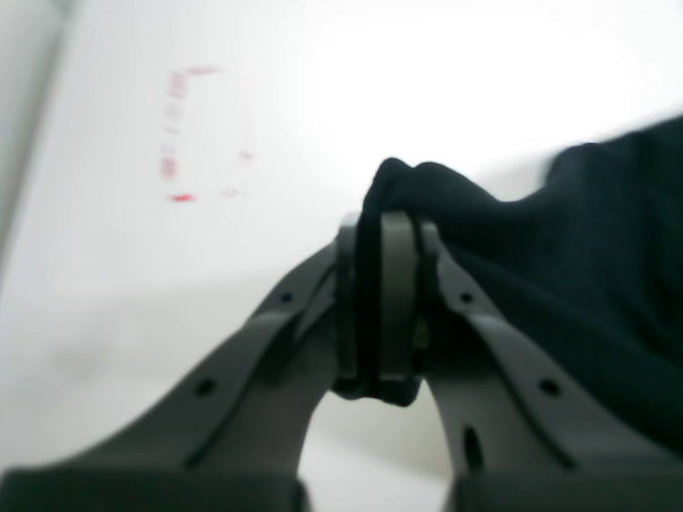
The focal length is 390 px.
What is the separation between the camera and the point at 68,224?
0.386 metres

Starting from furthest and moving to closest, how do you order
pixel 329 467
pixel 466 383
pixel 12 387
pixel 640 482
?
pixel 12 387, pixel 329 467, pixel 466 383, pixel 640 482

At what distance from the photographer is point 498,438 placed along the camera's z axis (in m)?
0.064

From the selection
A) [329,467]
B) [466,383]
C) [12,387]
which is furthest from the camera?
[12,387]

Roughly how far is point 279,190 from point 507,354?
285 millimetres

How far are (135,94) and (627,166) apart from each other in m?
0.464

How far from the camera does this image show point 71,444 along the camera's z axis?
0.300 m

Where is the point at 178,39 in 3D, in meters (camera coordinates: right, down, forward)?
(-0.179, -0.241, 0.451)

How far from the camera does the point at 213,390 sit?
0.065 m

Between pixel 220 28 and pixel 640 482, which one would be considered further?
pixel 220 28

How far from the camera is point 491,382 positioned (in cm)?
6.6

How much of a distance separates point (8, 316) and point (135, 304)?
0.424 ft

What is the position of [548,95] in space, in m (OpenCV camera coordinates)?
(0.165, -0.128, 0.293)

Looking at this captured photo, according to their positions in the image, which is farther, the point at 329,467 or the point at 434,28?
the point at 434,28

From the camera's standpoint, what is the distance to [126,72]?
1.486 ft

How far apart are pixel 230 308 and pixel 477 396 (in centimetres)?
25.5

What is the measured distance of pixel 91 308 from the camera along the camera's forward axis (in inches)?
13.42

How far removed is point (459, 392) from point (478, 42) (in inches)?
13.61

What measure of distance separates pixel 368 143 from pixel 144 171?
215mm

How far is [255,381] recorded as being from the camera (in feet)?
0.217

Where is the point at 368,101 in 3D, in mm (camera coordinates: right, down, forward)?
(24, -136, 340)

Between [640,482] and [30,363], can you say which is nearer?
[640,482]

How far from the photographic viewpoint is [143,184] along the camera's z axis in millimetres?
377
